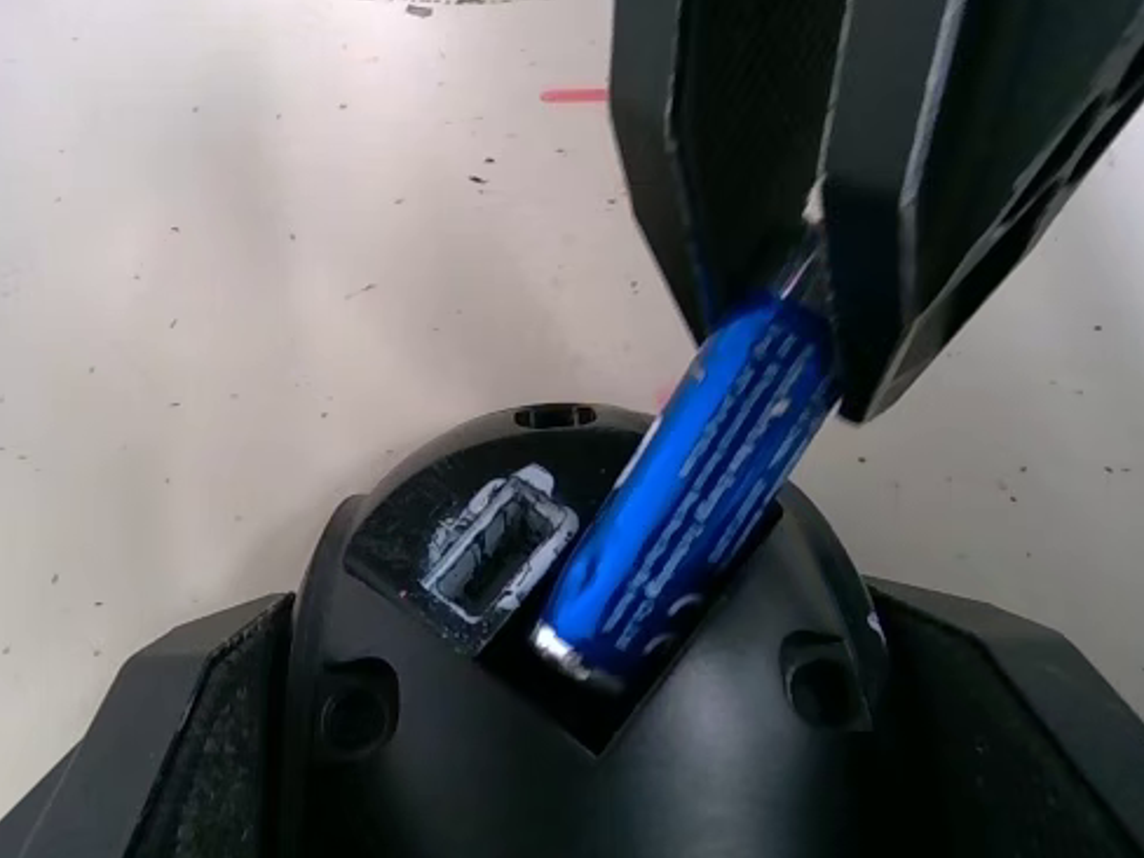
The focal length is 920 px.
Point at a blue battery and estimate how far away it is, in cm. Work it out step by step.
Position in the image: (756, 395)
Edge pixels: (577, 677), (809, 311)
Size in pixels = √((809 - 577)² + (677 - 311)²) = 433 px
Real size ≈ 3.9 cm
Depth = focal length · real size / size in pixels = 920 · 3.9 / 433 = 8.3 cm
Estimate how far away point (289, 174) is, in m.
0.14
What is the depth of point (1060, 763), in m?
0.06
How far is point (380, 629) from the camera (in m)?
0.08
